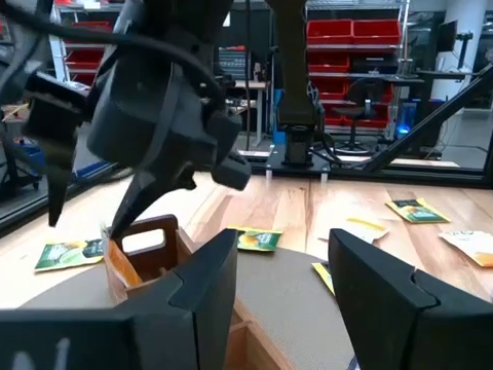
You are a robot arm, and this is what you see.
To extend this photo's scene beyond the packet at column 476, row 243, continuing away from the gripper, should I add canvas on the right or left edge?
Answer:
Right
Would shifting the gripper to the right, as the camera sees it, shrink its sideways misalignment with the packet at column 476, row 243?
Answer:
Yes
